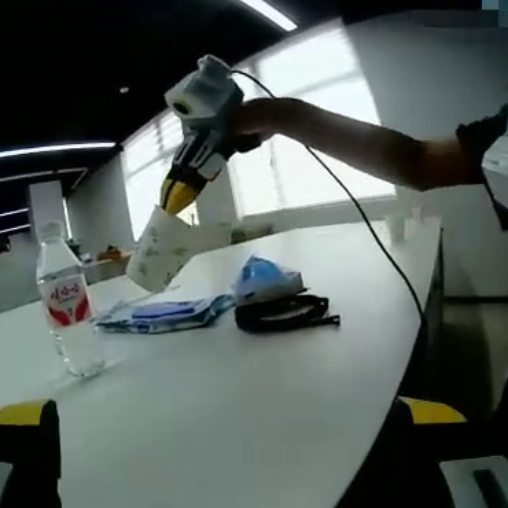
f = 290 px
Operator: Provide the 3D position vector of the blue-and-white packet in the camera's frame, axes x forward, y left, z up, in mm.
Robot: (442, 114, -69)
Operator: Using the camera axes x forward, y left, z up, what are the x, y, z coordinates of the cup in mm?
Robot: (309, 82, 25)
